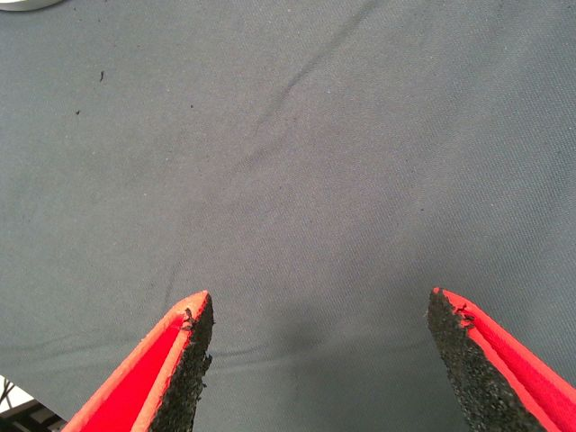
Operator: camera to point (259,259) distance pls
(Unit: cm) Leave out the unit.
Robot: 17.0
Operator: What distance separates point (378,288) from the camera? (Unit: cm) Leave out the unit.
Robot: 16.2
Operator: From this vantage point, how far off is point (453,39)? (Unit: cm) Leave out the unit.
Robot: 15.4
Operator: Quick one: depth of point (486,143)? (Unit: cm) Leave out the unit.
Robot: 15.3
Operator: Taking depth into account, what's the distance between point (342,96) and point (453,39)? (Unit: cm) Leave out the unit.
Robot: 5.5
